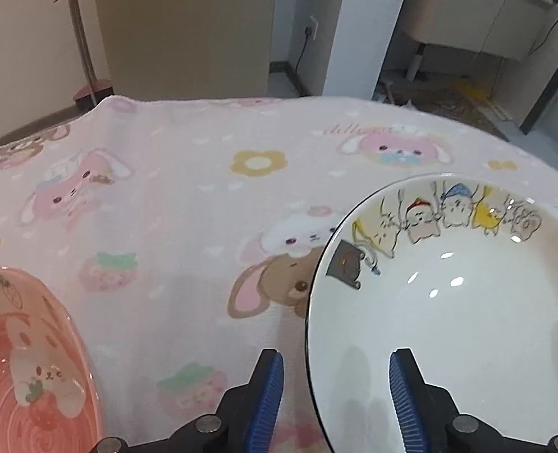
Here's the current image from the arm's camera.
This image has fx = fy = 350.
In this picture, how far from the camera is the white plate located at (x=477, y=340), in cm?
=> The white plate located at (x=477, y=340) appears at a camera distance of 15.0 cm.
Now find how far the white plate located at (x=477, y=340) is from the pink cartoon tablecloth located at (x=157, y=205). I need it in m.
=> Between the pink cartoon tablecloth located at (x=157, y=205) and the white plate located at (x=477, y=340), the distance is 0.192 m.
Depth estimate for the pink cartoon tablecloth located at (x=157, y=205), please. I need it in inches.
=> The range from the camera to the pink cartoon tablecloth located at (x=157, y=205) is 7.6 in.
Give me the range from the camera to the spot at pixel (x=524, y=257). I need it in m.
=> In this image, the depth of the spot at pixel (x=524, y=257) is roughly 0.175 m.
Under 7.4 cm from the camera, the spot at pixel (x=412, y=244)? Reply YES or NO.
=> NO
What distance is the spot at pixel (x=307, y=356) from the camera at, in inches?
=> The spot at pixel (x=307, y=356) lies at roughly 4.4 in from the camera.
